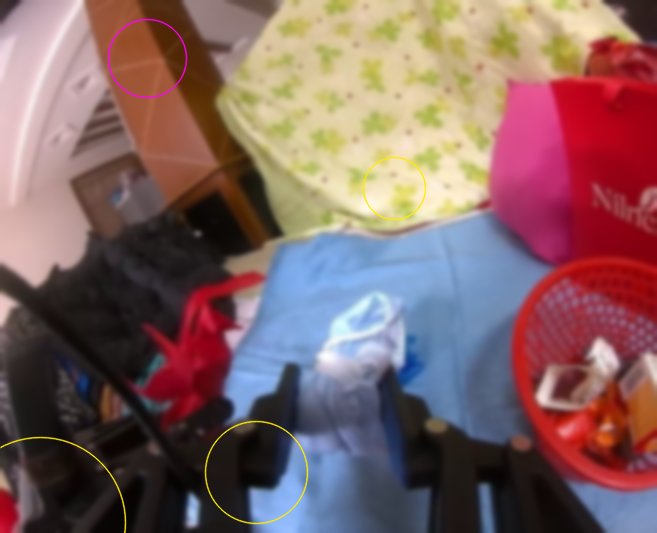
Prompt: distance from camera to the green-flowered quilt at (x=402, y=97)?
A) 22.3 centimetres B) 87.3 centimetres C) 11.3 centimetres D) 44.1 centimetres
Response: B)

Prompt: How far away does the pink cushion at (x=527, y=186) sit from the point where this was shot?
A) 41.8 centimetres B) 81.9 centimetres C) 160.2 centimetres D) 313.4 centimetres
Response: A)

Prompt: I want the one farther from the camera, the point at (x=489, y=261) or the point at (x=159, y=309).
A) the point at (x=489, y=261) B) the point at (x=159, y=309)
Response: B)

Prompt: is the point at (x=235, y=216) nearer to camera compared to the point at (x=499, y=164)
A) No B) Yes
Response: A)

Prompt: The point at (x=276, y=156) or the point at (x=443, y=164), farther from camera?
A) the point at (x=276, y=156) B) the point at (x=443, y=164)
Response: A)

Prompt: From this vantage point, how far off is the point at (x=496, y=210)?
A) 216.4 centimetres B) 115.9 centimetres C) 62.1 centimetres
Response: C)

